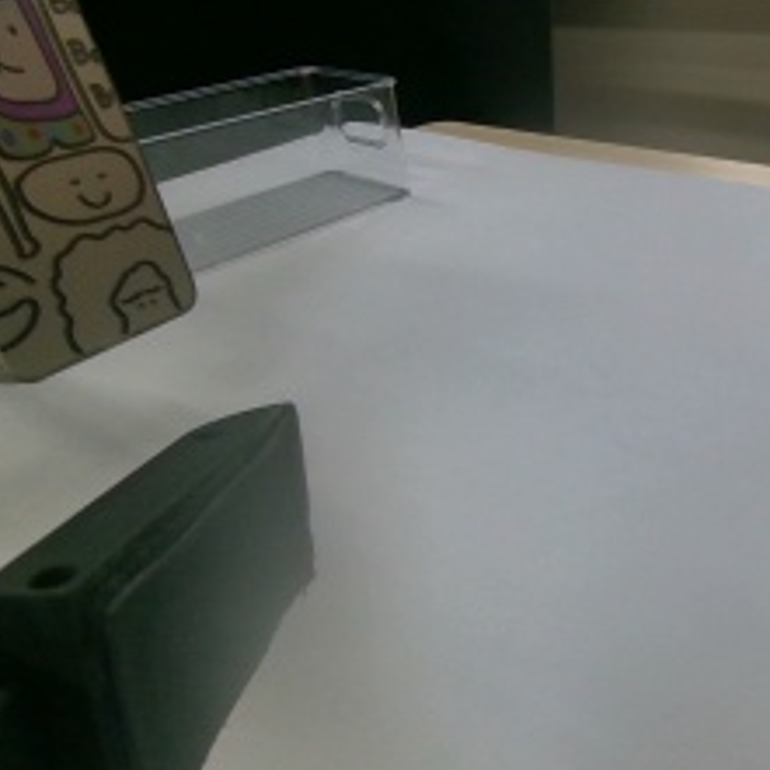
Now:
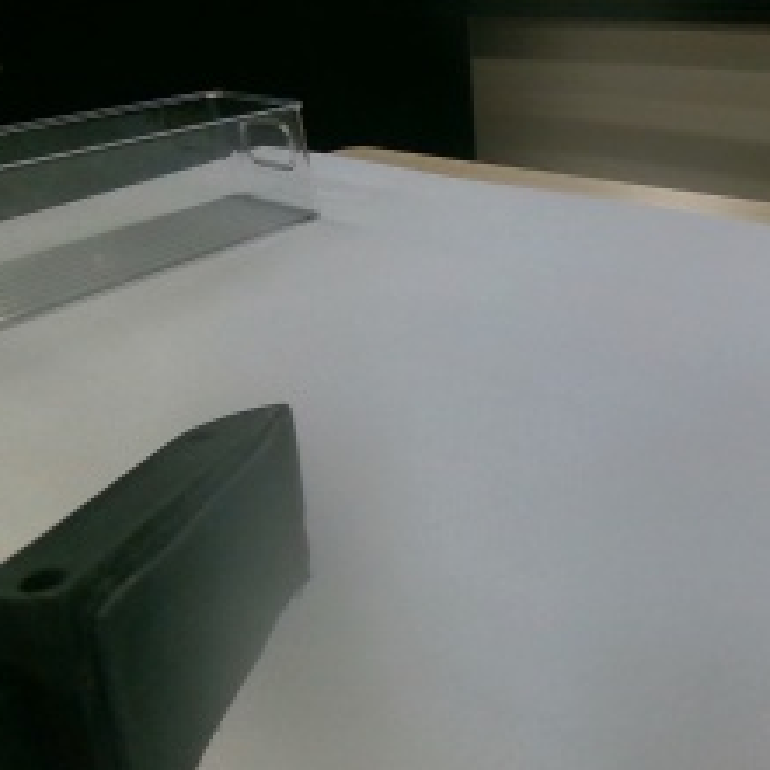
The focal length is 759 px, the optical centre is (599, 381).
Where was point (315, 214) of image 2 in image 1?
[405, 192]
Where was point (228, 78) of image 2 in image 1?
[323, 53]
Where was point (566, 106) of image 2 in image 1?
[647, 76]
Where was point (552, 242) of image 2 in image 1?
[642, 221]
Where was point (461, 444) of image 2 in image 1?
[555, 433]
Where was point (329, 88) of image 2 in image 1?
[418, 61]
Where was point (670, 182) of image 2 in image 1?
[753, 155]
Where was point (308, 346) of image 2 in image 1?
[400, 327]
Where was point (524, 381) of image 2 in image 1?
[617, 368]
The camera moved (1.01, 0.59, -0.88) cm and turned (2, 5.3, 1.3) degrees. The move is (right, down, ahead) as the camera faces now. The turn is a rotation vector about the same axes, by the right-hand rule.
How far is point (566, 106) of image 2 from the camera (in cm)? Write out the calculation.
Same point in image 1: (647, 76)
Lens distortion: small
With the camera's turn undone = (647, 76) rotated by (-2, -5.3, -1.3) degrees = (570, 106)
Parallax in x = 570 - 566 = 4 px, too small to triangulate
Estimated depth ≈ 170.7 cm
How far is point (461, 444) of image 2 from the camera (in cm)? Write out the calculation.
Same point in image 1: (555, 433)
Lens distortion: small
With the camera's turn undone = (555, 433) rotated by (-2, -5.3, -1.3) degrees = (485, 462)
Parallax in x = 485 - 461 = 24 px
Pixels from centre = 485 - 599 = -114 px
Depth = (focal length × move right - pixels from centre × move ahead) / parallax = (759 × 1.01 - (-114) × (-0.88)) / 24 = (766.59 - 100.32) / 24 = 666.27 / 24 = 27.8 cm
